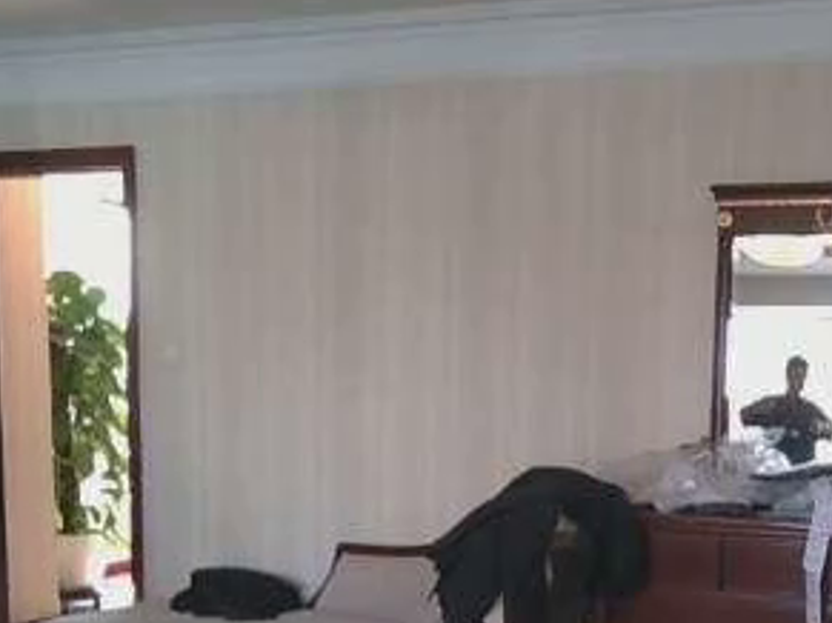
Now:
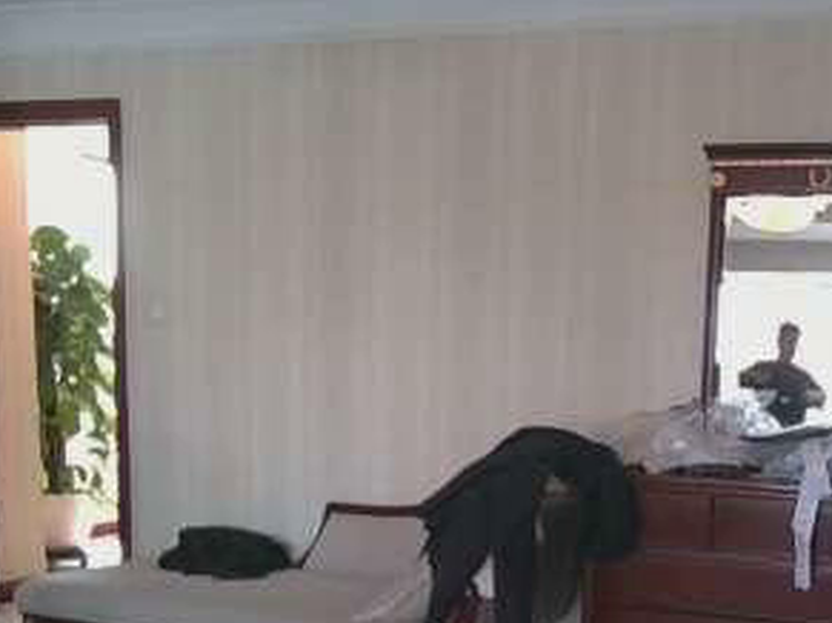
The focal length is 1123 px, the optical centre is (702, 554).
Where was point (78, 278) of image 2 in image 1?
[93, 321]
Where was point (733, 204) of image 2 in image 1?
[741, 242]
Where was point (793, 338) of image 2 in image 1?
[801, 372]
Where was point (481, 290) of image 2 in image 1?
[491, 331]
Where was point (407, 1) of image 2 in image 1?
[417, 48]
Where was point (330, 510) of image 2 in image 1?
[341, 550]
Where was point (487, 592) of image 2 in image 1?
out of view
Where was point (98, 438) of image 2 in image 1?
[112, 479]
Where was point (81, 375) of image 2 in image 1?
[95, 417]
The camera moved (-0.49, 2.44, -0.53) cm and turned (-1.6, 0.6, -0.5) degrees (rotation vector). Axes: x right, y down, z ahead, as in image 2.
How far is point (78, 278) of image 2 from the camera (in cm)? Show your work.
Match in image 1: (93, 321)
Lens distortion: small
Corrected for the turn = (93, 321) rotated by (1.6, -0.6, 0.5) degrees = (76, 281)
Shift in y = 281 − 278 = 3 px, too small to triangulate
Depth ≈ 522.2 cm
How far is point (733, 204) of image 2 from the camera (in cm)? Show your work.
Match in image 1: (741, 242)
Lens distortion: small
Corrected for the turn = (741, 242) rotated by (1.6, -0.6, 0.5) degrees = (732, 208)
Shift in y = 208 − 204 = 4 px, too small to triangulate
Depth ≈ 358.4 cm
